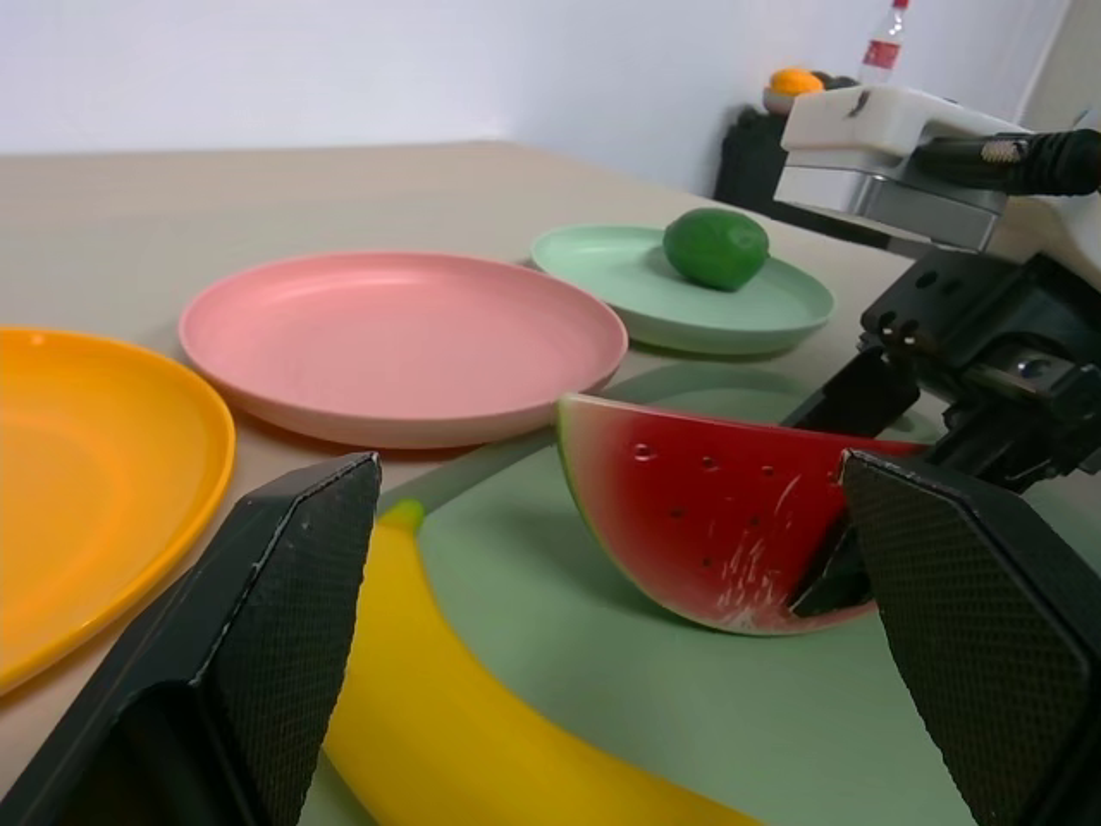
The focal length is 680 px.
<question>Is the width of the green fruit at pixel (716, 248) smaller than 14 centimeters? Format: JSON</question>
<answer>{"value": true}</answer>
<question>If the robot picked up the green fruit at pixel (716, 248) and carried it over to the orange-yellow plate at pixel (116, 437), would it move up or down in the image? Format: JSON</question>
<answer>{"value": "down"}</answer>
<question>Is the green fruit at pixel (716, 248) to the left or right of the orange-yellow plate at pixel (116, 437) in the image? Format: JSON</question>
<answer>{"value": "right"}</answer>
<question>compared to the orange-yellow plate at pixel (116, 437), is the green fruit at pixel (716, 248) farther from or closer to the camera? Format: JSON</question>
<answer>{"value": "farther"}</answer>
